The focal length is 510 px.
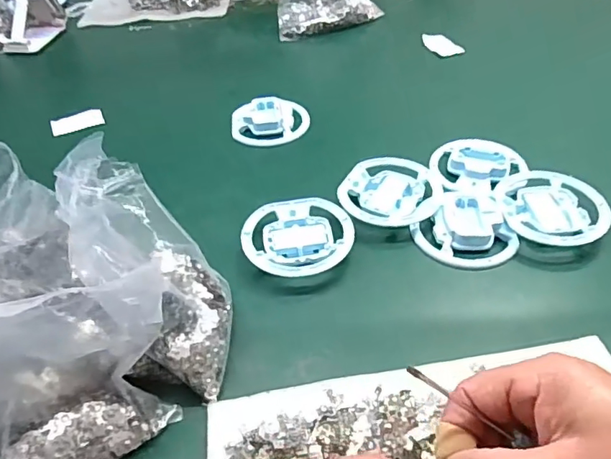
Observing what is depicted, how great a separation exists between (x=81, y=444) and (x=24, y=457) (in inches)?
1.45

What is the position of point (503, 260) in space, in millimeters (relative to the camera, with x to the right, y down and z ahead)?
(187, 30, 487)

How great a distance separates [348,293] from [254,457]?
17.6 cm

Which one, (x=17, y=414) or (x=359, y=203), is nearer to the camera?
(x=17, y=414)

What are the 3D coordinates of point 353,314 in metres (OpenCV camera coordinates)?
(0.042, 0.075, 0.454)

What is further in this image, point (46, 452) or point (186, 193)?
point (186, 193)

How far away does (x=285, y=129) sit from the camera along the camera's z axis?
661 millimetres

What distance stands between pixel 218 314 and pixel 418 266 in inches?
7.63

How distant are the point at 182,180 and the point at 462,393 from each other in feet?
1.670

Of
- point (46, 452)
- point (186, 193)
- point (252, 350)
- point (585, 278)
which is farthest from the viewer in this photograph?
point (186, 193)

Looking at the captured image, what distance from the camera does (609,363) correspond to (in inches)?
15.49

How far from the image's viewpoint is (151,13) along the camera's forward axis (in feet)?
3.278

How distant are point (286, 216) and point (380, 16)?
0.571m

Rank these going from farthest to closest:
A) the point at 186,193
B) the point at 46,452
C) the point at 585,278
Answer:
1. the point at 186,193
2. the point at 585,278
3. the point at 46,452

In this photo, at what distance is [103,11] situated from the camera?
3.344ft

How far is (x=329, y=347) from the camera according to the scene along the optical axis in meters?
0.430

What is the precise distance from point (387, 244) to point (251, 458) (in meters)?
0.251

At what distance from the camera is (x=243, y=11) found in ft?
3.234

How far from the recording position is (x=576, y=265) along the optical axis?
1.608 feet

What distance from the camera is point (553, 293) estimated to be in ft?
1.508

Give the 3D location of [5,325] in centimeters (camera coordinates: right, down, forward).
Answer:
(-20.8, 6.6, 35.7)

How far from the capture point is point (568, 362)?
237mm

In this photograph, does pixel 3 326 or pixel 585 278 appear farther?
pixel 585 278
